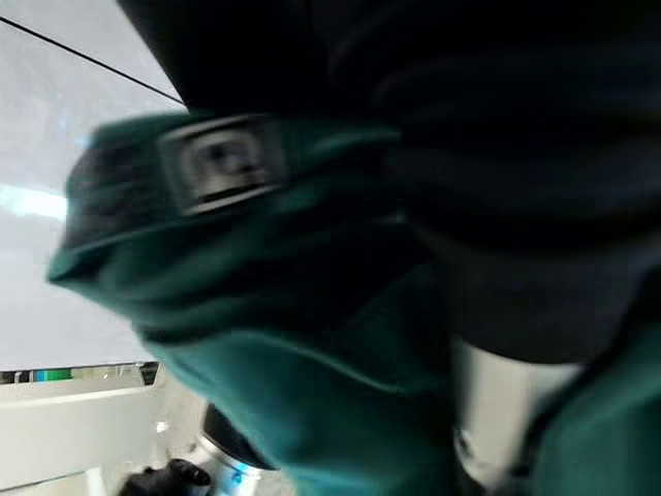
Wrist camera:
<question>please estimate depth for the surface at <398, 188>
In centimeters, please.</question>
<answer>It's roughly 6.6 cm from the lens.</answer>
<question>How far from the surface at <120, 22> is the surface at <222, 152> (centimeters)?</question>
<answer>Roughly 69.8 cm.</answer>
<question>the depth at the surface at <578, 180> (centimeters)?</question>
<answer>Estimated at 4.8 cm.</answer>
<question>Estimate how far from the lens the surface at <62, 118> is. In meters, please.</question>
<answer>Around 0.557 m.</answer>
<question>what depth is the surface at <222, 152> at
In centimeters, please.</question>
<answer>That's 7.2 cm.</answer>
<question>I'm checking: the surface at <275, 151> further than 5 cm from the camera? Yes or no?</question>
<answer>Yes.</answer>
